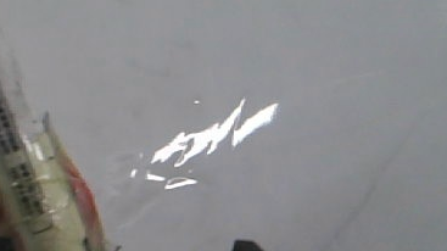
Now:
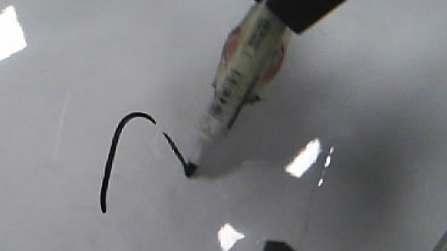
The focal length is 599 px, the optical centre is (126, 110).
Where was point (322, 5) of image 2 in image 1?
moved
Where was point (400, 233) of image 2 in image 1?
out of view
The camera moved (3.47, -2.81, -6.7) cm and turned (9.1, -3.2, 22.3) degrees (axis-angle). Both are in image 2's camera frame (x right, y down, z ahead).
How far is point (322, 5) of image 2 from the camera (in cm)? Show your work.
In image 1: it moved, so can't triangulate
Depth: about 24.4 cm
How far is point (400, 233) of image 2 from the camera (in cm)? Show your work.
In image 1: out of view, so can't triangulate
Depth: about 31.6 cm
